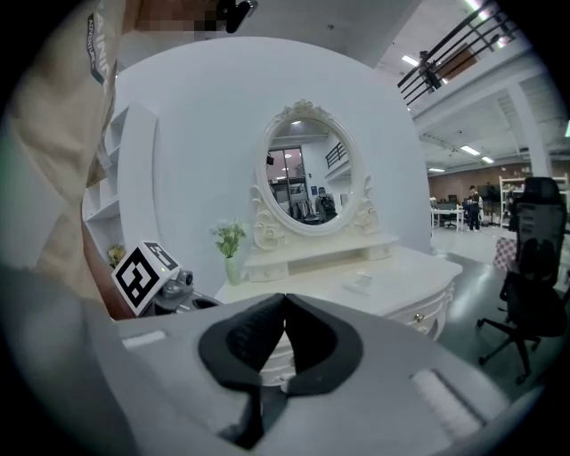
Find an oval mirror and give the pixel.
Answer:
(307, 174)

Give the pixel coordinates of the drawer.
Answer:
(426, 312)

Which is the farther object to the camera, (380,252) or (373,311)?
(380,252)

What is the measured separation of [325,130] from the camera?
2.081ft

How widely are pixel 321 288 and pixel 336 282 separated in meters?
0.06

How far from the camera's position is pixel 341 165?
66.8cm

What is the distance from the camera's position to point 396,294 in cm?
31.3

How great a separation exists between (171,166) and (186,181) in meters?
0.17

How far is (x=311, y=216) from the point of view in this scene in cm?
68.5

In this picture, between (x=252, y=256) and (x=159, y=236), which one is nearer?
(x=252, y=256)

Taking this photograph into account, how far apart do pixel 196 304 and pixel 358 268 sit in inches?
23.25

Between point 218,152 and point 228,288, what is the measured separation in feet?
2.28

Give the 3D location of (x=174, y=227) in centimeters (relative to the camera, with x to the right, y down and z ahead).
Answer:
(-67.7, 0.0, 69.6)

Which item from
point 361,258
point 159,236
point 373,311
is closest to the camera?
point 373,311

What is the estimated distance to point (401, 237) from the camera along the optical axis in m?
0.67

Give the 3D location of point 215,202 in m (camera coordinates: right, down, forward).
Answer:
(-0.370, -0.135, 0.673)

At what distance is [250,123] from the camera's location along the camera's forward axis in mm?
615

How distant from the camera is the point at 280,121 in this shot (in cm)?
58.1

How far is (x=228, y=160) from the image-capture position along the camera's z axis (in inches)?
25.40
